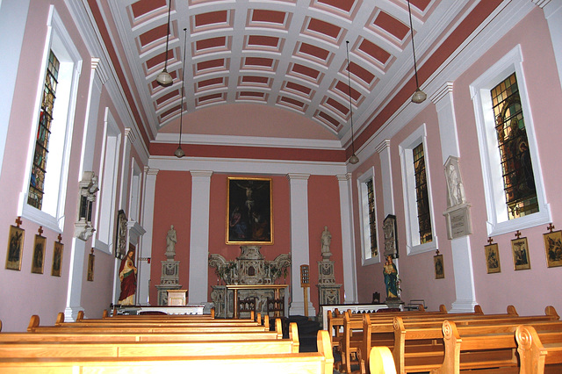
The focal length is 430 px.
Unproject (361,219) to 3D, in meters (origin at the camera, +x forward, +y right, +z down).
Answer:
(14.08, 2.63, 1.08)

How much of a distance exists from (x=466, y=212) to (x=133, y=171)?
30.2ft

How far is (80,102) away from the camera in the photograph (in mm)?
7273

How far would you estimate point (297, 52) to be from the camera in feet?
40.4

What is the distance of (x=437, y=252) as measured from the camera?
9.21 meters

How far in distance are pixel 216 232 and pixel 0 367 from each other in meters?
12.8

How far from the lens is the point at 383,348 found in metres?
1.73

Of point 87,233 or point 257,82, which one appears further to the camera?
point 257,82

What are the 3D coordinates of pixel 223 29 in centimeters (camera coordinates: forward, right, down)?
(1118, -150, -410)

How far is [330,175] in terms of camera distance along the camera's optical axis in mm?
15477

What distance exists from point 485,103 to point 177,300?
8.82m

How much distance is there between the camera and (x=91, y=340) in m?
3.15

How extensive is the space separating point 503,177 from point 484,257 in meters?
1.46

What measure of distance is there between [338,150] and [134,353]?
1371 centimetres

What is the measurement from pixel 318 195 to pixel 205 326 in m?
11.2

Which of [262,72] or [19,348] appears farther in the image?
[262,72]

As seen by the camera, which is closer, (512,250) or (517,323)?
(517,323)

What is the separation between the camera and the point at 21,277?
204 inches

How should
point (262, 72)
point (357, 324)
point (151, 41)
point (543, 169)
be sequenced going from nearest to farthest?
point (357, 324), point (543, 169), point (151, 41), point (262, 72)

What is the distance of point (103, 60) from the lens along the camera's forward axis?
8289 mm

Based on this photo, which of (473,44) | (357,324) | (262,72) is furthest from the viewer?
(262,72)

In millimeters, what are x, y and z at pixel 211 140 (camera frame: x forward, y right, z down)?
(14969, -2430, -1605)

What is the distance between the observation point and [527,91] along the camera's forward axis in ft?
21.9
